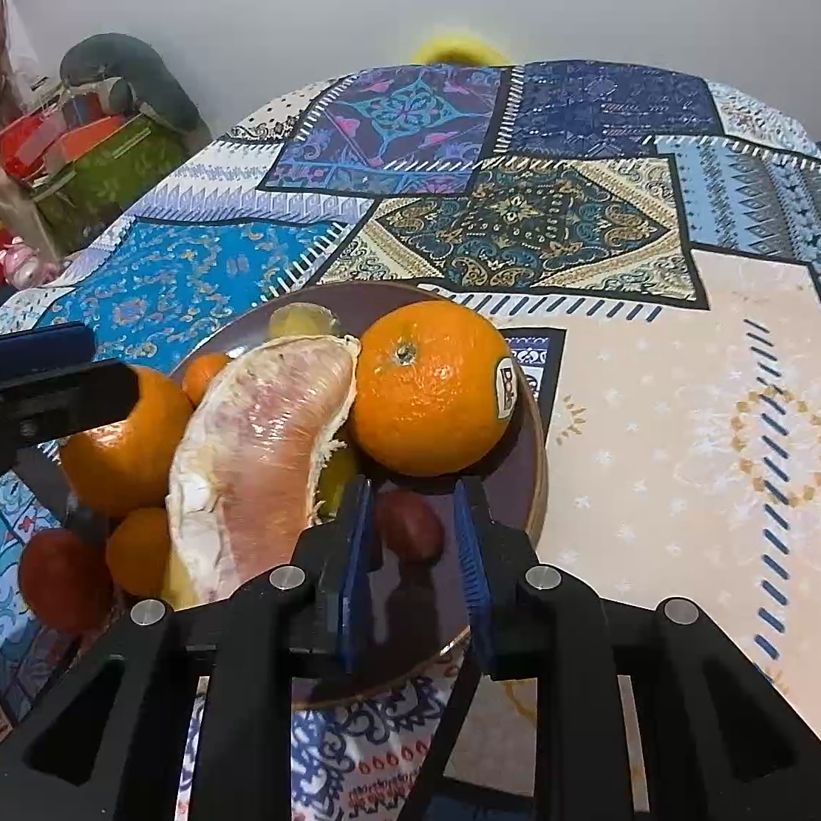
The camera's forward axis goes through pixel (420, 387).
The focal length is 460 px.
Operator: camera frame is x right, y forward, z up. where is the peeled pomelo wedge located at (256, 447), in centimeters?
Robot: (-4.6, 13.1, -2.0)
